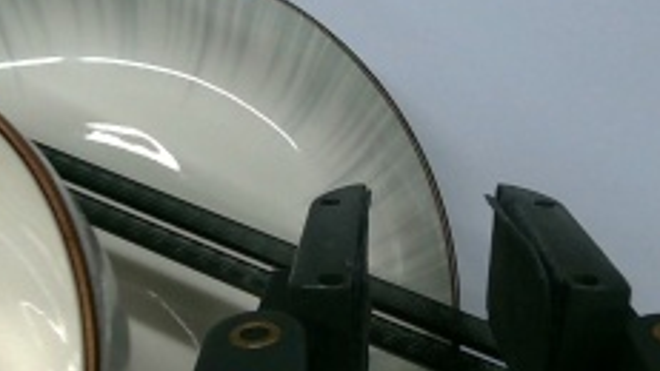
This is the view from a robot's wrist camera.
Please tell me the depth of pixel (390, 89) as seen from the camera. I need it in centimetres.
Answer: 18.1 centimetres
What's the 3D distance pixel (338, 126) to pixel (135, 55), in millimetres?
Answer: 59 millimetres
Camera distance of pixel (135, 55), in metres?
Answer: 0.169 metres
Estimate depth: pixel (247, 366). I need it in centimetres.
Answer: 6.5 centimetres
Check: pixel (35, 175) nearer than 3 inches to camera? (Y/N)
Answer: N
